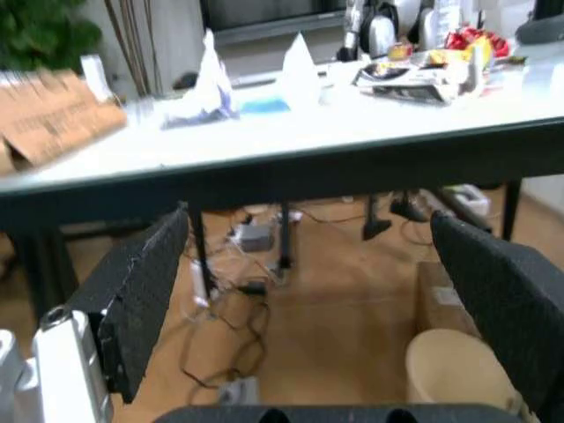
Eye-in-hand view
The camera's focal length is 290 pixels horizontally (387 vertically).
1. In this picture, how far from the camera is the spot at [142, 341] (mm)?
85 mm.
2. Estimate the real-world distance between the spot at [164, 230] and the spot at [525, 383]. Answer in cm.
11.6 cm.
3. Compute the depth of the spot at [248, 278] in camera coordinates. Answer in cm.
150.7 cm.
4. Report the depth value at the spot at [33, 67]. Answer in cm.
201.0 cm.
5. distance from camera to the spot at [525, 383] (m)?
0.079 m.
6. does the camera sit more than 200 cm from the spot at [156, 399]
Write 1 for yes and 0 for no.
0
